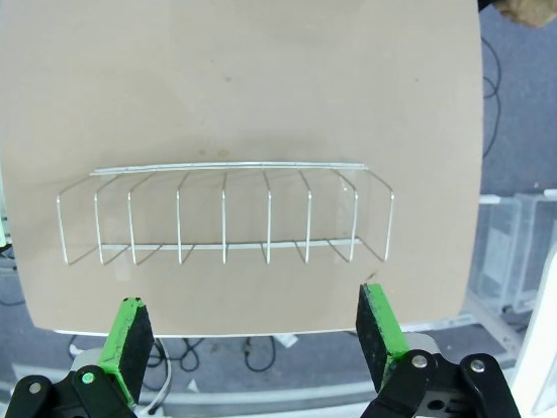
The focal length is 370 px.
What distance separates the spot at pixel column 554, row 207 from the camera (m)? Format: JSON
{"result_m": 1.390}
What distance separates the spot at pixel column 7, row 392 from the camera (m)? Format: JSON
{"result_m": 1.396}
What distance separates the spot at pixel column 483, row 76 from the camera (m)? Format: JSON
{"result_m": 1.249}
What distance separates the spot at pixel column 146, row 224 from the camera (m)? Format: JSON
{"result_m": 0.393}
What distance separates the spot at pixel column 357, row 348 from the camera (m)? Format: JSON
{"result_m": 1.518}
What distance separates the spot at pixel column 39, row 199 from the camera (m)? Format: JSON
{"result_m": 0.374}
